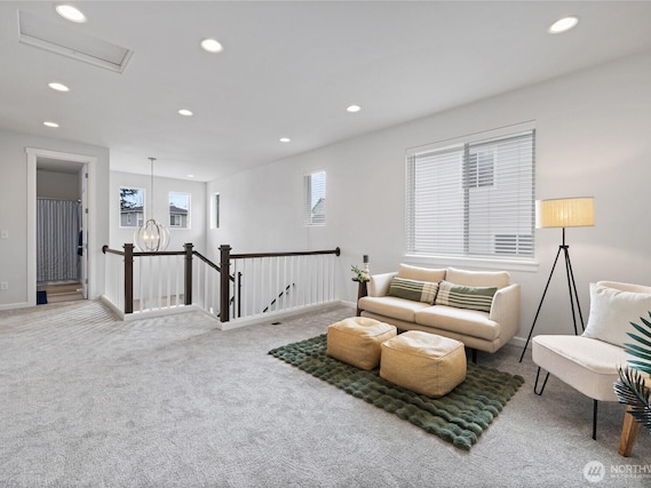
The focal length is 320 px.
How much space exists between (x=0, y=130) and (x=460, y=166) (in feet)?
21.8

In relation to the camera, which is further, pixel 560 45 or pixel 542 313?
pixel 542 313

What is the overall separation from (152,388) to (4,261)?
441 centimetres

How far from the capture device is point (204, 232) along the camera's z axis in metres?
9.33

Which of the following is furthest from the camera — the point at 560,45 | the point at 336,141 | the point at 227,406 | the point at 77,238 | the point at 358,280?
the point at 77,238

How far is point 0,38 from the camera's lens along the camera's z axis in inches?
100

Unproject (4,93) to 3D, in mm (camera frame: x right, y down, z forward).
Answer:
(-3534, -1660, 3505)

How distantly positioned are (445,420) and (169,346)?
8.67ft

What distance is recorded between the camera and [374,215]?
483cm

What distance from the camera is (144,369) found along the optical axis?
271 cm

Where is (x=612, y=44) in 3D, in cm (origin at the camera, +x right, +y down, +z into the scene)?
(233, -162, 263)

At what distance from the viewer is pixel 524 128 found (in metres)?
3.38

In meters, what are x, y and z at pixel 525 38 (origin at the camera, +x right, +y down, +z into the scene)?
(1.58, -1.62, 2.55)

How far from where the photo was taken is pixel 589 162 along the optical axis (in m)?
3.01

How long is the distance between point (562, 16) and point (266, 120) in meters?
3.23

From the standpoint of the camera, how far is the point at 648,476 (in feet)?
5.22

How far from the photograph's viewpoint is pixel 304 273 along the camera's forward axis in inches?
207

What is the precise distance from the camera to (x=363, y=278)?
4126mm

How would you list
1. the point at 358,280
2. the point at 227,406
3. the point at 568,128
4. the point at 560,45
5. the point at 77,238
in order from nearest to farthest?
1. the point at 227,406
2. the point at 560,45
3. the point at 568,128
4. the point at 358,280
5. the point at 77,238

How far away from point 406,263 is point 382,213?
827mm

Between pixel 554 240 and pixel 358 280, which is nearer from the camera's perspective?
pixel 554 240

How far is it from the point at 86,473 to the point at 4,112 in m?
4.78

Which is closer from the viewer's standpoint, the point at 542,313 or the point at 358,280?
the point at 542,313
